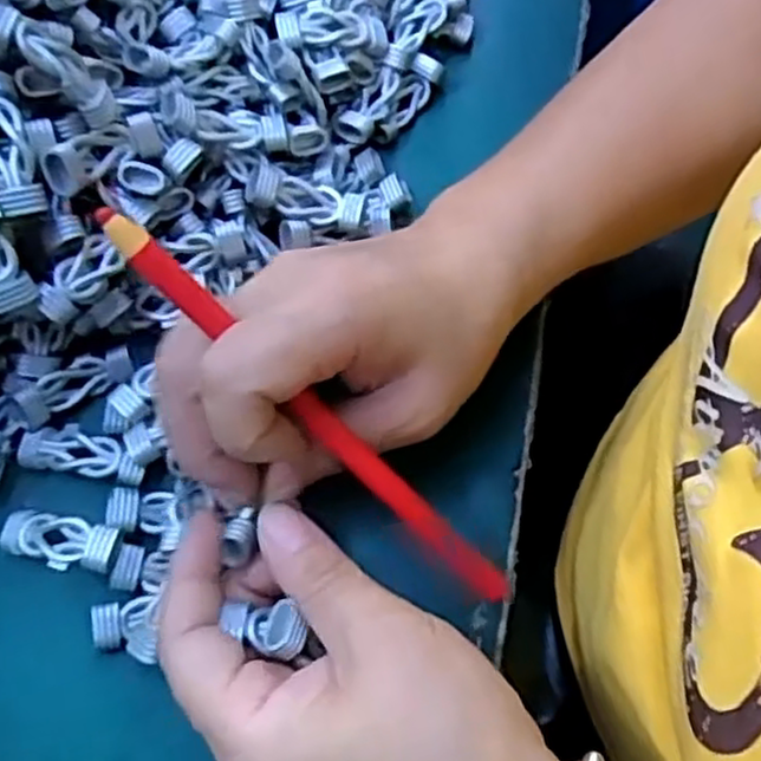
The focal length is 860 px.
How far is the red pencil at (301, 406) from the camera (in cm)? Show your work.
Edges: (95, 208), (504, 599)
Physical size parallel to the image plane ≈ 16.8 cm
Size in the image = √((504 - 95)² + (599 - 208)²) = 566 px
Distance from the camera = focal length × physical size / size in the image = 860 × 16.8 / 566 = 25.5 cm
